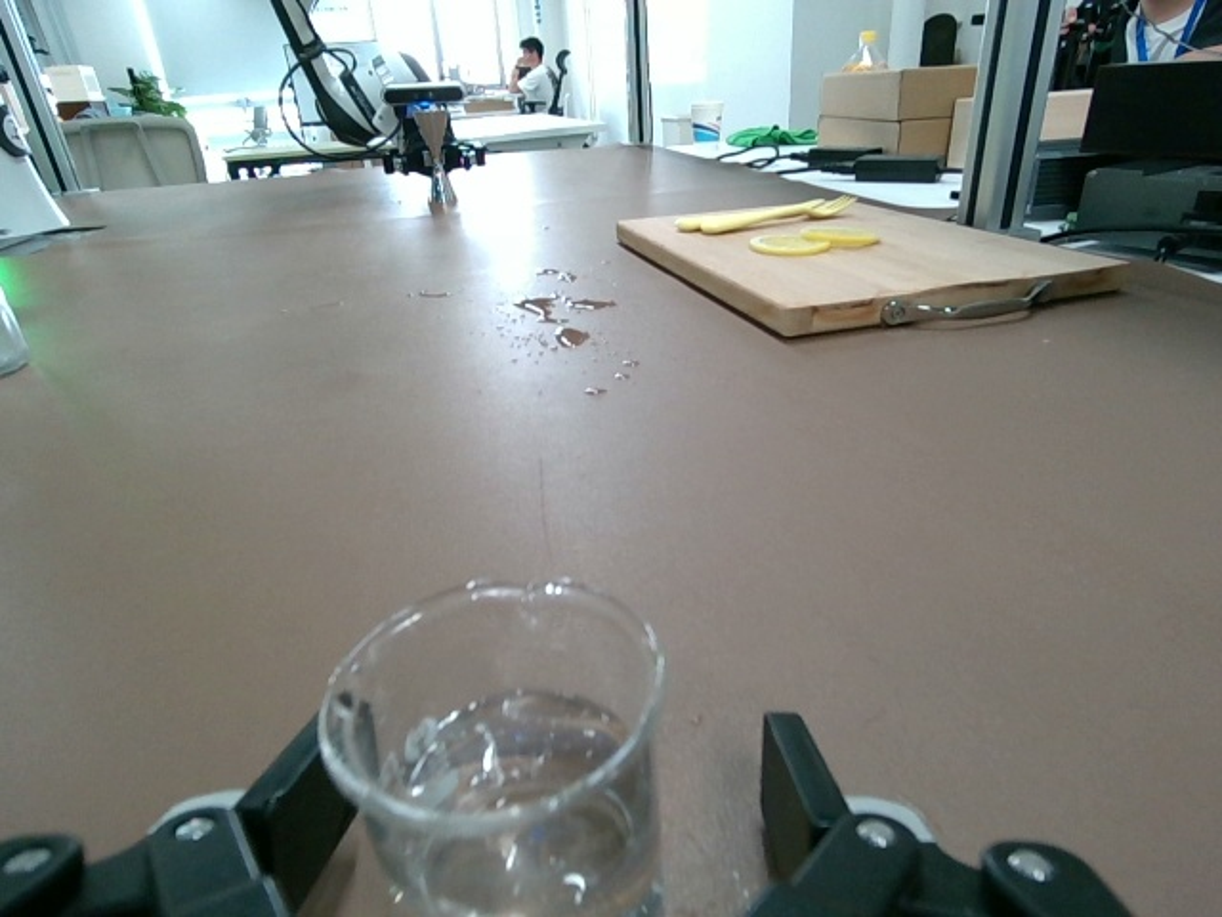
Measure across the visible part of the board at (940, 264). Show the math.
True size ≈ 26.5 cm
Edge pixels: (685, 279), (1089, 256)
Size in pixels = √((1089 − 685)² + (279 − 256)²) = 405 px
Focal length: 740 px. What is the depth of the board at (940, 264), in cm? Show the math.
Depth = focal length × true size / size in pixels = 740 × 26.5 / 405 = 48.4 cm
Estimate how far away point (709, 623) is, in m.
0.202
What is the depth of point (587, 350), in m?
0.417
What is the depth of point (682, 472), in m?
0.281
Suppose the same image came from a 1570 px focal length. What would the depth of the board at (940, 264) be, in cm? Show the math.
Depth = focal length × true size / size in pixels = 1570 × 26.5 / 405 = 102.7 cm
